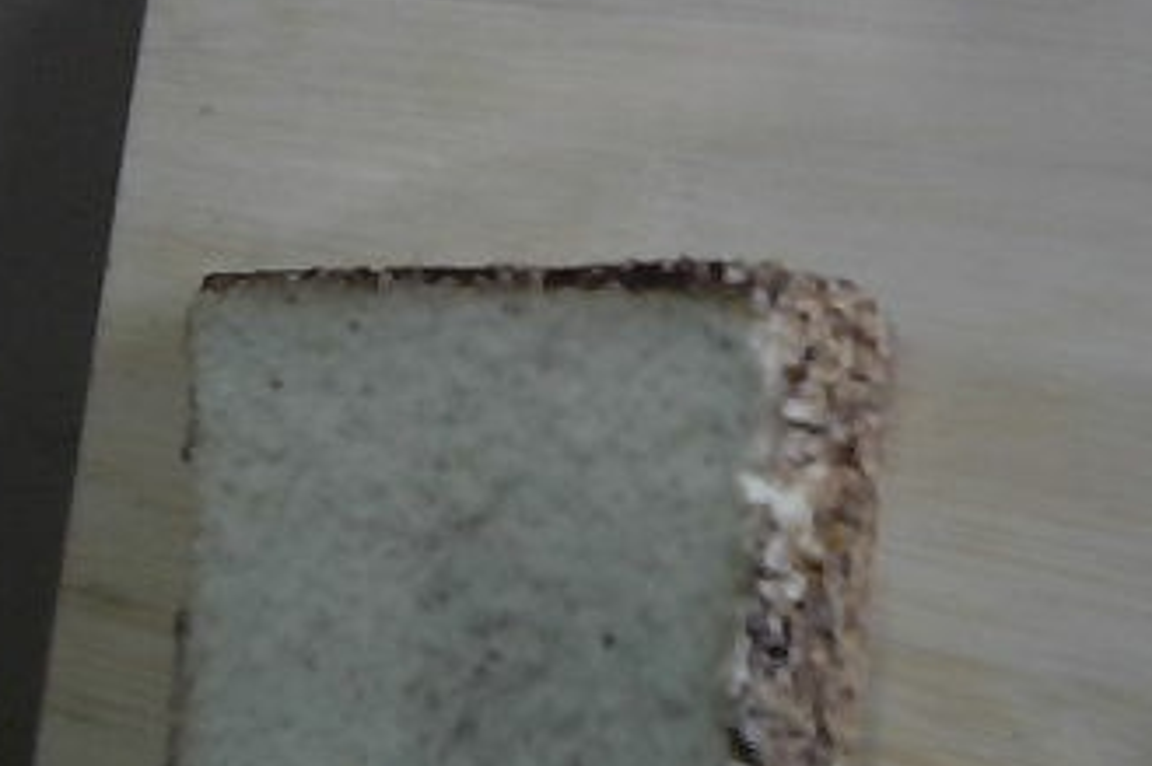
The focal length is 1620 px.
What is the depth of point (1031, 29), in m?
0.21
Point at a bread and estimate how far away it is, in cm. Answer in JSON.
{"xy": [530, 557], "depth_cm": 16.9}
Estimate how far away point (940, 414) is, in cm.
20.9
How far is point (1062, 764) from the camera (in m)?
0.20
